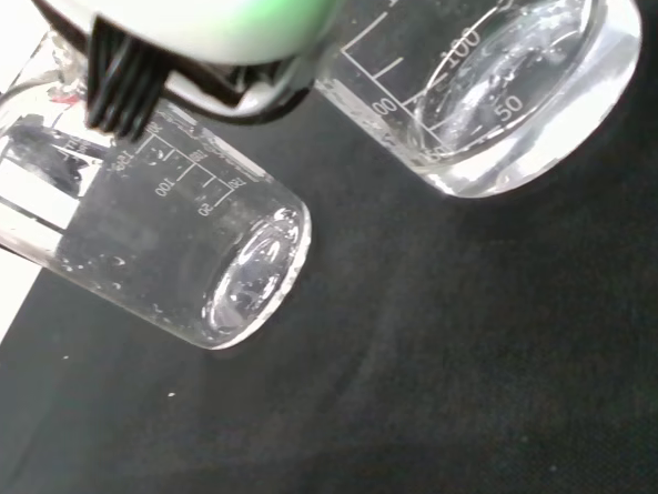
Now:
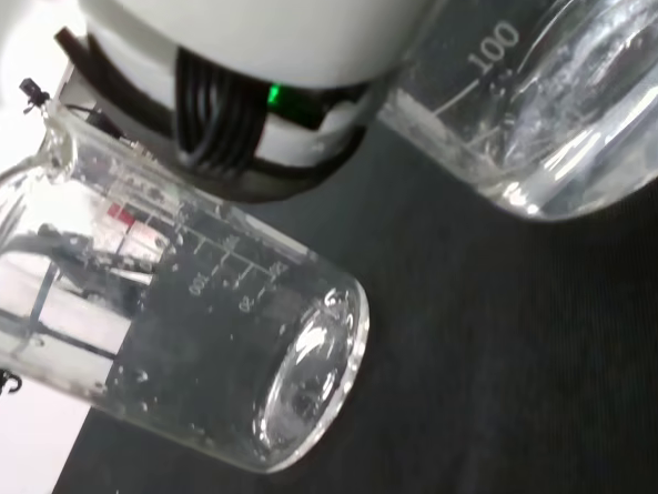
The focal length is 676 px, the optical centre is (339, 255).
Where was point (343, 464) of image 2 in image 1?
[274, 349]
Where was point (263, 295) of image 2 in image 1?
[220, 204]
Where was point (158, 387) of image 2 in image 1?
[125, 271]
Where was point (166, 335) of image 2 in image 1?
[136, 229]
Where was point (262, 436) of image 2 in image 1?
[210, 321]
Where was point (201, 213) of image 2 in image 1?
[174, 128]
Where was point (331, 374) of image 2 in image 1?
[273, 278]
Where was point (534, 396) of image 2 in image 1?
[423, 310]
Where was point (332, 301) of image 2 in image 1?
[280, 217]
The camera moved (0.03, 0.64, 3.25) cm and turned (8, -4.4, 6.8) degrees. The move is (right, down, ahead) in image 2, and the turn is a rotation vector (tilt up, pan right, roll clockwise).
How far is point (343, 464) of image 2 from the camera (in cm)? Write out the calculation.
In image 1: (274, 349)
Lens distortion: small
With the camera's turn undone = (274, 349) rotated by (-8, 4.4, -6.8) degrees = (342, 451)
Shift in y = 451 - 464 = -13 px
Pixels from centre = 451 - 255 = 196 px
Depth = (focal length × move down - pixels from centre × move ahead) / shift = (676 × 0.64 - 196 × 3.25) / (-13) = (432.64 - 637) / (-13) = -204.36 / (-13) = 15.7 cm
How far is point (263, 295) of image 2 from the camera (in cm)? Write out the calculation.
In image 1: (220, 204)
Lens distortion: small
With the camera's turn undone = (220, 204) rotated by (-8, 4.4, -6.8) degrees = (273, 310)
Shift in y = 310 - 295 = 15 px
Pixels from centre = 310 - 255 = 55 px
Depth = (focal length × move down - pixels from centre × move ahead) / shift = (676 × 0.64 - 55 × 3.25) / 15 = (432.64 - 178.75) / 15 = 253.89 / 15 = 16.9 cm
